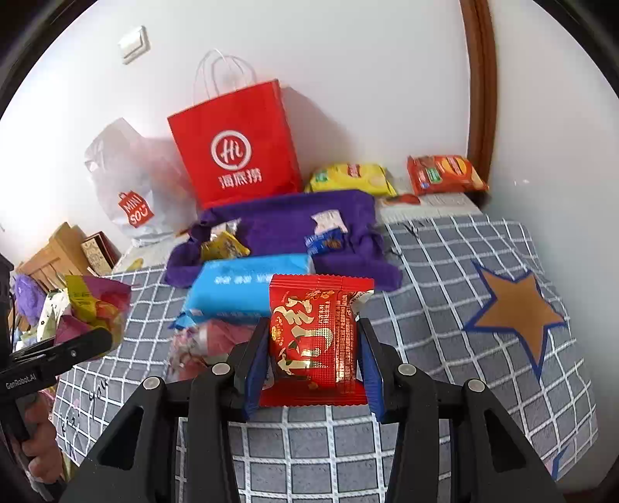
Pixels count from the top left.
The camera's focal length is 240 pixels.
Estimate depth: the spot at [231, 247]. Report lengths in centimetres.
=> 37.8 cm
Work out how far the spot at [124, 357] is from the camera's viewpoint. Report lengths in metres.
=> 0.268 m
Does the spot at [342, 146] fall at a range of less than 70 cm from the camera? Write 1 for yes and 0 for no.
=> 1
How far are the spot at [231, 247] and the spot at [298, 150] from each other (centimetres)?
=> 29.7 cm
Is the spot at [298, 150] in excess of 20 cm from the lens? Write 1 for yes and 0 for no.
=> 1
